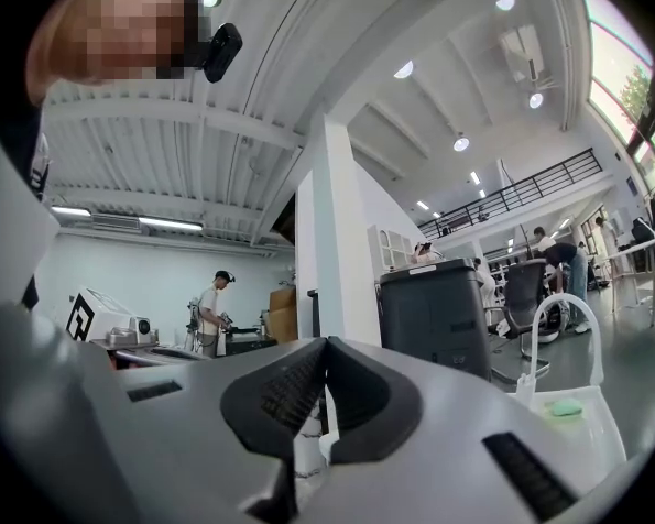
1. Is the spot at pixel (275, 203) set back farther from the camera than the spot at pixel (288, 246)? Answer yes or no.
No
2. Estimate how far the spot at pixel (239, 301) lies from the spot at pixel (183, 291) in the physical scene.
4.5 ft
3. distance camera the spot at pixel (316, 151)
3.7 ft
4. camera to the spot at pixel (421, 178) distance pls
17.2 ft
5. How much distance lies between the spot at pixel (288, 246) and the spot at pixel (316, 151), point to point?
10.4 ft
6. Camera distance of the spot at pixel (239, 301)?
12.0 ft
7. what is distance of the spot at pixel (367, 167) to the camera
17.4 ft
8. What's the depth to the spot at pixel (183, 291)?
10.3 ft
